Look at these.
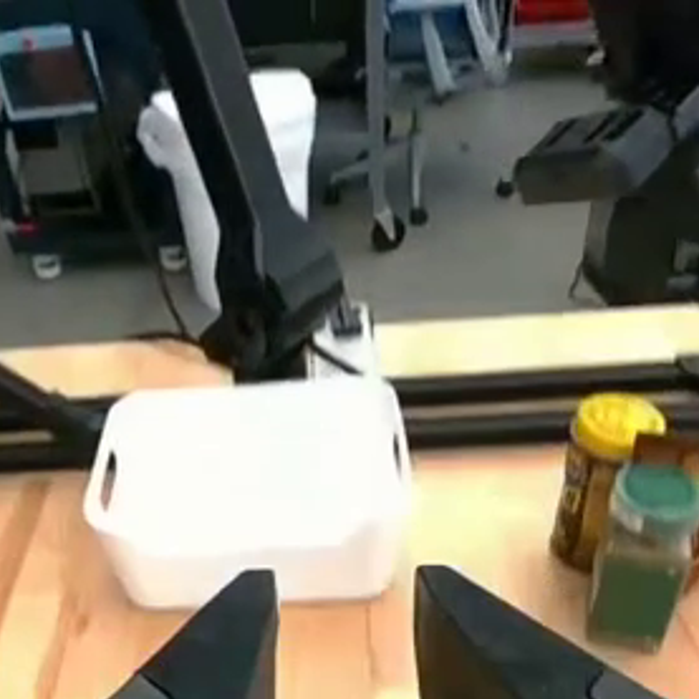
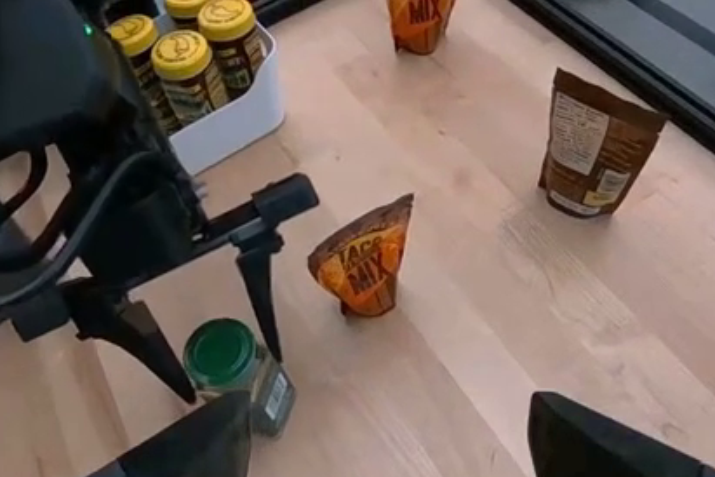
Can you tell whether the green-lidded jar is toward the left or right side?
left
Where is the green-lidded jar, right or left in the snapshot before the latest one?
right
